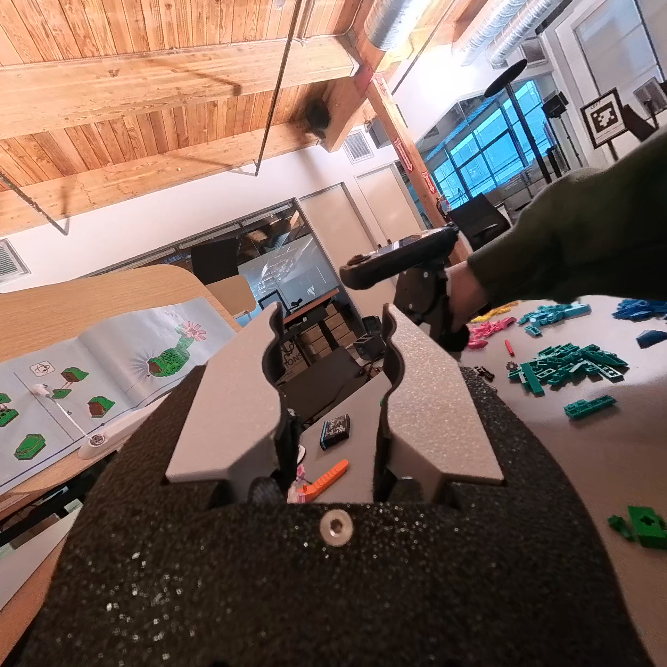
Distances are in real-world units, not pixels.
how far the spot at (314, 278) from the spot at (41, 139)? Measured point to point, the spot at (314, 278) and the spot at (41, 139) are 10.4 feet apart.
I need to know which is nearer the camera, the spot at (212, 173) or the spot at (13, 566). The spot at (212, 173) and the spot at (13, 566) differ in depth, and the closer of them is the spot at (13, 566).
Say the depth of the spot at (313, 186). The camera is separated from the spot at (313, 186) by 14.7 feet.
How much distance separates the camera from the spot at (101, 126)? From where the picture was taken, the spot at (101, 126) is about 9.2 feet away.
